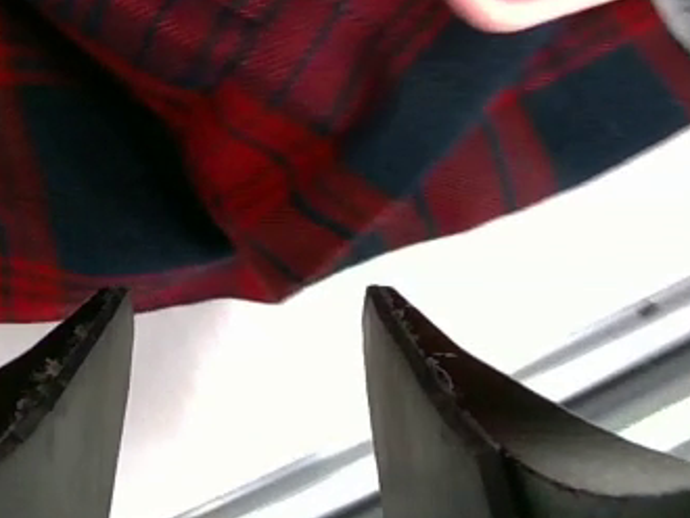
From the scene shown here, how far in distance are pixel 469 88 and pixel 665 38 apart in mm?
86

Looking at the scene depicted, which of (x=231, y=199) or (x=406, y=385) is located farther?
(x=231, y=199)

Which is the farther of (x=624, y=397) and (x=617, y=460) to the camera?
(x=624, y=397)

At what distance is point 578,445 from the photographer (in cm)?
8.5

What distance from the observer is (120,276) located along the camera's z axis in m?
0.187

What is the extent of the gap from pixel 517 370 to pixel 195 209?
97 millimetres

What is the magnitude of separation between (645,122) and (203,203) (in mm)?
119

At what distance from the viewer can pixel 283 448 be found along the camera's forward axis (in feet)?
0.713

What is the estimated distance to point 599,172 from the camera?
221 mm

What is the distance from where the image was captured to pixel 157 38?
0.520ft

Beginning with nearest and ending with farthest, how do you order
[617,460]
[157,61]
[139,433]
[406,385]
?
[617,460] < [406,385] < [157,61] < [139,433]

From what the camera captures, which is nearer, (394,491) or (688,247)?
(394,491)

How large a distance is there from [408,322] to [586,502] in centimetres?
7.6

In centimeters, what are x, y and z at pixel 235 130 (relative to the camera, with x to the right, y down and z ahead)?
(-2.4, -2.7, 16.9)

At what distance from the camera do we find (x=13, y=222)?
6.89 inches

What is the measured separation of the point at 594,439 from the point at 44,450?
2.24 inches

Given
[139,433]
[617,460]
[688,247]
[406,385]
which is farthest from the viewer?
[688,247]

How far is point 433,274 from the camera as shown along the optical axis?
0.217 m

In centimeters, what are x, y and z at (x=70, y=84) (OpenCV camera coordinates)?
(-6.2, -3.9, 17.7)

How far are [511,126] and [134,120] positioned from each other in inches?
3.63

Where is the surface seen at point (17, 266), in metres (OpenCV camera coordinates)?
(-0.074, 0.001, 0.180)

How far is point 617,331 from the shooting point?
237 millimetres

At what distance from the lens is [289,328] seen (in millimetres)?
211
